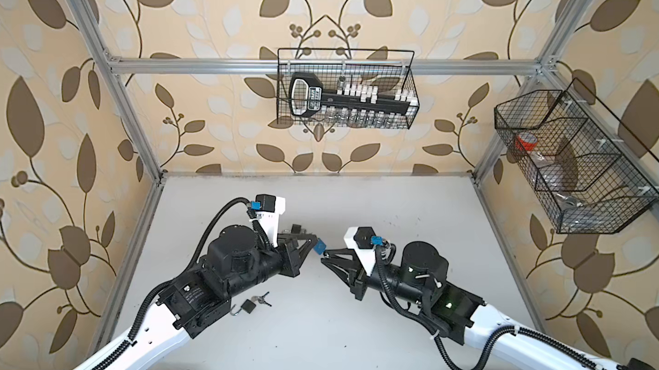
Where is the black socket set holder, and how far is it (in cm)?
(308, 96), 85.8 cm
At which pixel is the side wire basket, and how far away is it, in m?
(586, 185), 0.759 m
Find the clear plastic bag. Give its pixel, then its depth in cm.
(577, 215), 64.8 cm
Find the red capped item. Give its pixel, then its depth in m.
(526, 140), 0.895 m
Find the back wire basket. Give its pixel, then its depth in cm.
(317, 88), 84.0 cm
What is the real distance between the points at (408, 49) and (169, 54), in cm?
65.4
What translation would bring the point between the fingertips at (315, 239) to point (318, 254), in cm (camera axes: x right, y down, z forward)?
0.8, 3.1, 0.7
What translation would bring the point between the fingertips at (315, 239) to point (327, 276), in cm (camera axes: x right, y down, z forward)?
2.6, 7.7, 2.0
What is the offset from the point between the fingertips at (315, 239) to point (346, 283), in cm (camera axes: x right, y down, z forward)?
6.2, 8.7, 0.1
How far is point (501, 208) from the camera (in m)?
1.159
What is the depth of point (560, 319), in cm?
88.6
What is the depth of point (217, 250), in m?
0.475
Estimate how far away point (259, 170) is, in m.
1.258
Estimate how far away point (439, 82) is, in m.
0.987
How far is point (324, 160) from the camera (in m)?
1.228
